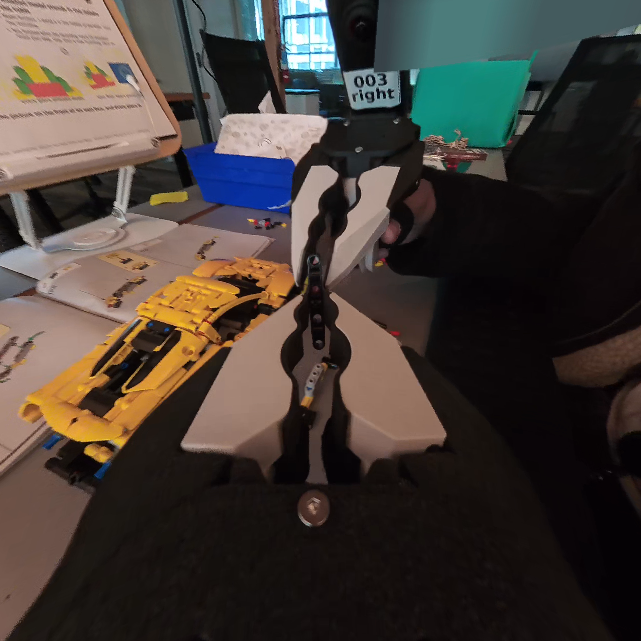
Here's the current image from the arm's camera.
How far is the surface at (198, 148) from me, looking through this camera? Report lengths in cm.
56 centimeters
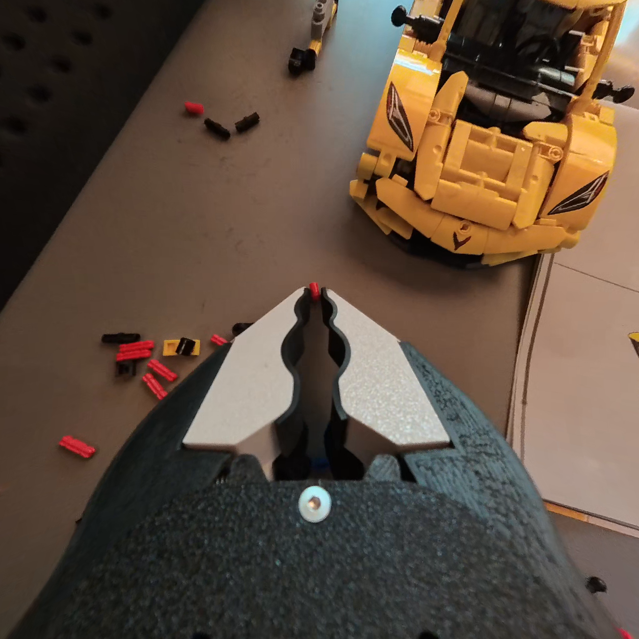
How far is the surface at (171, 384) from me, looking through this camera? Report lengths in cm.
14 centimeters
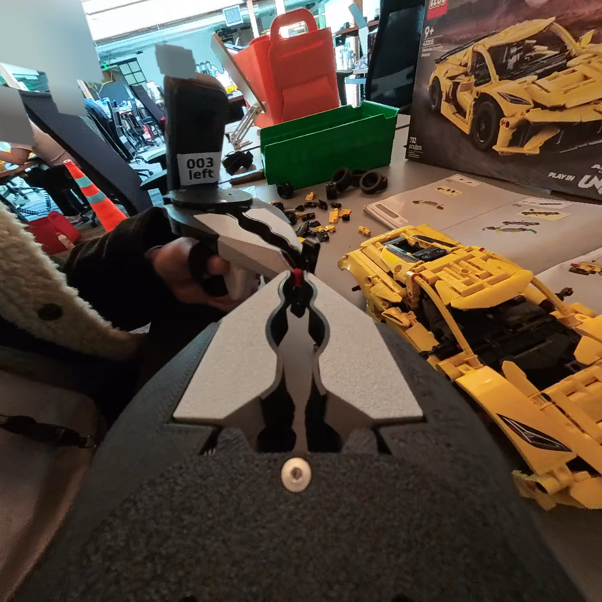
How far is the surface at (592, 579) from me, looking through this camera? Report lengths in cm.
12 centimeters
